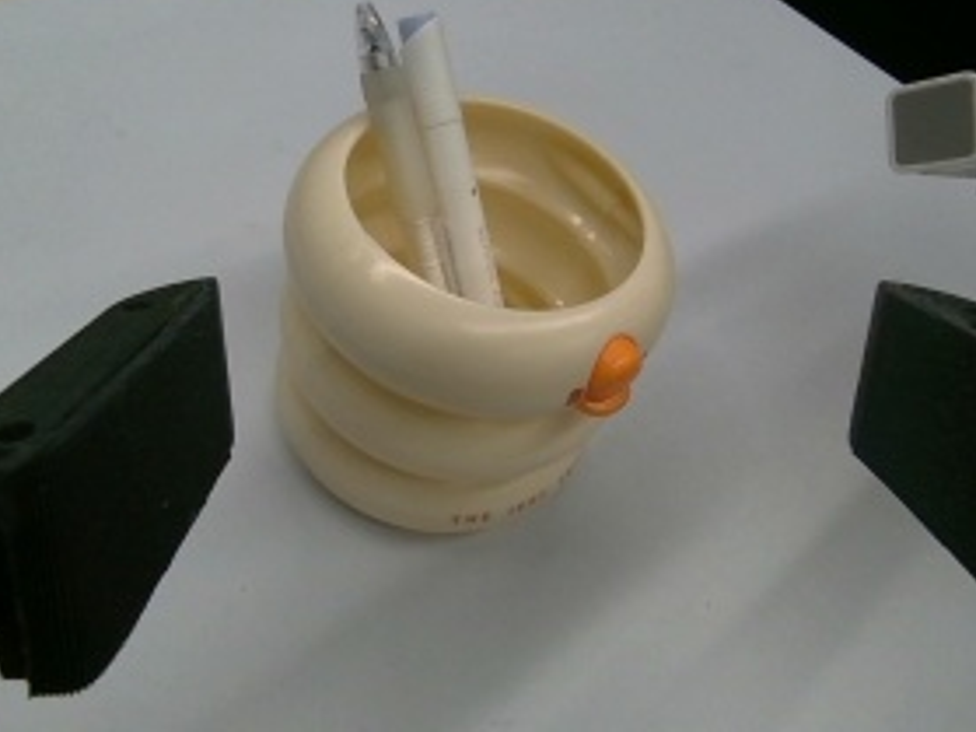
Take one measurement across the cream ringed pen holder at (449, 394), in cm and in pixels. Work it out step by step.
Actual span ≈ 10.0 cm
Opposite edges: (280, 307), (661, 324)
Apparent span = √((661 - 280)² + (324 - 307)²) = 381 px
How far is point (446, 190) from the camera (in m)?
0.207
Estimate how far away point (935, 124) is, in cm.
17.5
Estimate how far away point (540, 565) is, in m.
0.237
